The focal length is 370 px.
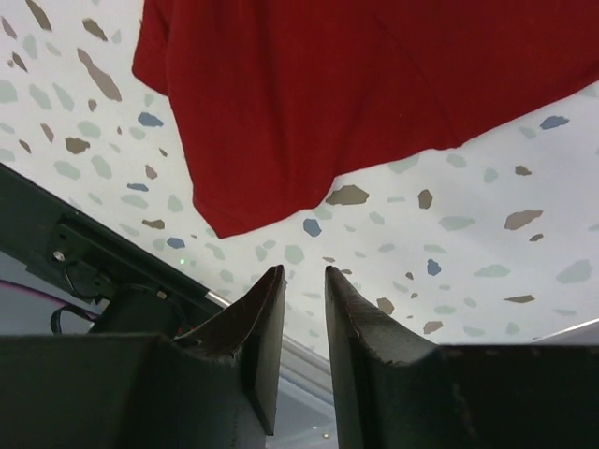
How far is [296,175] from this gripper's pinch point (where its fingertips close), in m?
0.082

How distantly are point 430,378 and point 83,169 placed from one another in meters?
0.283

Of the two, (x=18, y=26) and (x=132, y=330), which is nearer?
(x=18, y=26)

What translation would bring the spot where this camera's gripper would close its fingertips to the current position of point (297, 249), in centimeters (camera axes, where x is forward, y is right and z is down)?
(11.7, -0.6, -0.4)

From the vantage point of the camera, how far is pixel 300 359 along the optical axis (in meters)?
0.364

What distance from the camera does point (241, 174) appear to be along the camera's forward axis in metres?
0.222

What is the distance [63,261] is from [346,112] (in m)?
0.275

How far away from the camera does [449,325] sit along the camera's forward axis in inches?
11.33

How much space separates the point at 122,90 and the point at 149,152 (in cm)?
4.0

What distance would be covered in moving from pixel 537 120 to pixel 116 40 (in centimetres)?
21.6

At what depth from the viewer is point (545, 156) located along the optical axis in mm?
185

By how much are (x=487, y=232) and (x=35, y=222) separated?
1.137 feet

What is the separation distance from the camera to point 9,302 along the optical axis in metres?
0.407

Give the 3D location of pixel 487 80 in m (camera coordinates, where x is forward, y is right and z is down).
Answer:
(0.163, 0.081, -0.067)

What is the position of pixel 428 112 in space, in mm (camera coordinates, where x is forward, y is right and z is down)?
(178, 59, -57)

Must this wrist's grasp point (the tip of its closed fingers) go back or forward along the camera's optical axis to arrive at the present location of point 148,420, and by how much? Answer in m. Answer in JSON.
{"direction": "back", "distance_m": 0.112}

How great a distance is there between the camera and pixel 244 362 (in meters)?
0.071

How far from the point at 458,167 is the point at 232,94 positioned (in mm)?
126

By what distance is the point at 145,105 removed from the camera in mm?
213

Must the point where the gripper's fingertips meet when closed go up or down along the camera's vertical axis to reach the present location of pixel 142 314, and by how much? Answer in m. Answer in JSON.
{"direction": "down", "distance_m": 0.050}

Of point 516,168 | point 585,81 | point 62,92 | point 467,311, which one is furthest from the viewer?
point 467,311

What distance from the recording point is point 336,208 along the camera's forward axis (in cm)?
23.5

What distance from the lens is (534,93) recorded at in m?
0.164

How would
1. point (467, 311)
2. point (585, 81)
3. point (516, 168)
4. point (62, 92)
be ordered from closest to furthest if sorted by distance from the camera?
point (585, 81) < point (516, 168) < point (62, 92) < point (467, 311)

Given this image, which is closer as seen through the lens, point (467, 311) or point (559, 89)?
point (559, 89)

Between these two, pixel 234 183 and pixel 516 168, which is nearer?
pixel 516 168

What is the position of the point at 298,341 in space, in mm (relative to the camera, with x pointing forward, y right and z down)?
(349, -8, 106)
